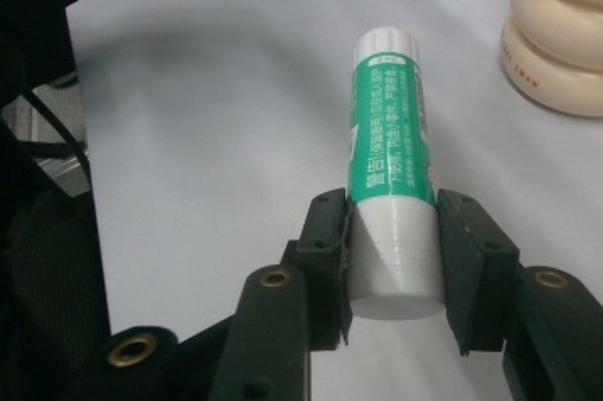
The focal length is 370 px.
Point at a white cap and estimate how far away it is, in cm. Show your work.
Pixel: (383, 39)
Endpoints: (356, 47), (417, 44)
Apparent span = √((417 - 356)² + (47 - 44)²) = 61 px
Physical span ≈ 1.9 cm
Depth = focal length · physical span / apparent span = 370 · 1.9 / 61 = 11.5 cm
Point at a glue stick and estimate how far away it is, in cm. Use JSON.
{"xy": [396, 290], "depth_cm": 7.2}
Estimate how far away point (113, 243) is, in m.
0.228
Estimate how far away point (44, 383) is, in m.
0.194
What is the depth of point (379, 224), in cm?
7.8
